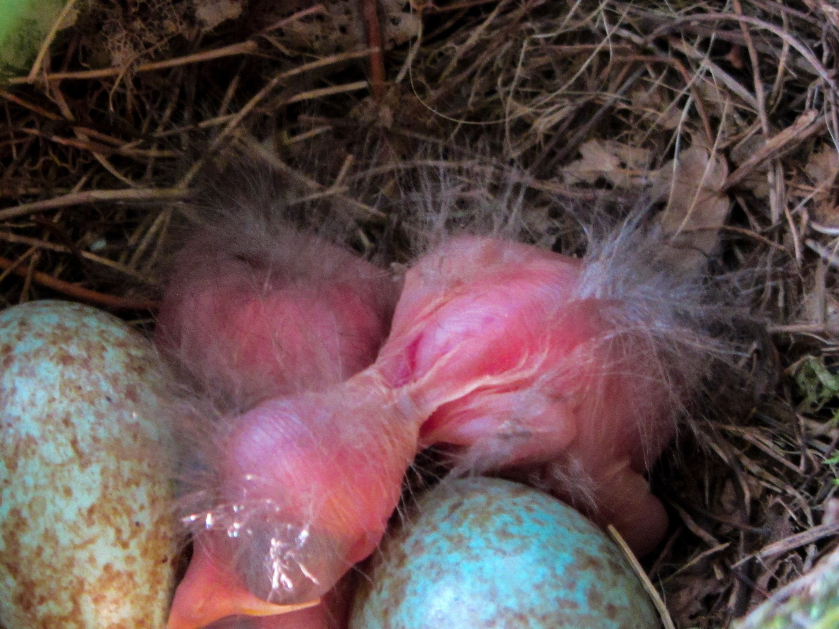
Which one is more distant from the lens: the egg shell at (55, 492) or the thin stick at (146, 67)?
I think the thin stick.
